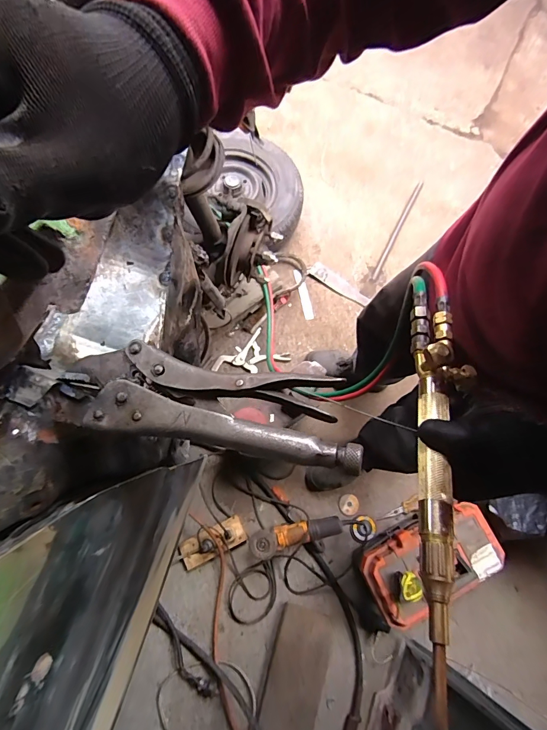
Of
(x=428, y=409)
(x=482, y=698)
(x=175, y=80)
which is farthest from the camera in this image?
(x=482, y=698)

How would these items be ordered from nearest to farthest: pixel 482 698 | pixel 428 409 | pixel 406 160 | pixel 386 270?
pixel 428 409
pixel 482 698
pixel 386 270
pixel 406 160

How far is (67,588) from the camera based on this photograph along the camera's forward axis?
24.6 centimetres

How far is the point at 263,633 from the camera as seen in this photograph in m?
1.10

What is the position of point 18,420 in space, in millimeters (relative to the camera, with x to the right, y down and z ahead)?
(-174, 38, 251)

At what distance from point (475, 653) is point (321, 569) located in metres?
0.55

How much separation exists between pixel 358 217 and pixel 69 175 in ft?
5.38

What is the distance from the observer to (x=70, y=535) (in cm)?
24.3

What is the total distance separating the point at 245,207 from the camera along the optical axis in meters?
0.91

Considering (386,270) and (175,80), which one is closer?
(175,80)

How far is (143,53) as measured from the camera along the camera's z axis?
0.516 feet

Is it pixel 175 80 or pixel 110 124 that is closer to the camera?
pixel 110 124

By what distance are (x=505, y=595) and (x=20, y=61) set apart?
1605mm

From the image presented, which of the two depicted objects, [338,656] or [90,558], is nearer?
[90,558]

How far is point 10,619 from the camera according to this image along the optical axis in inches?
8.65

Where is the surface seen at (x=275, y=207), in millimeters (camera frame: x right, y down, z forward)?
(5, -586, 1396)

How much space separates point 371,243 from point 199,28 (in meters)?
1.52

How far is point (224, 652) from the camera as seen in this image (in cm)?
108.1

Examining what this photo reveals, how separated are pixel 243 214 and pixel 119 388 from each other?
0.75 metres

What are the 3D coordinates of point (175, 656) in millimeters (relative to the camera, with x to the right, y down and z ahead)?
(-287, 847, 1076)

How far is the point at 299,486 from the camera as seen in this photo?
1.25 metres

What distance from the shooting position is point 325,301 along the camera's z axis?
1448mm

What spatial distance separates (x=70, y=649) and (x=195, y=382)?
0.722ft
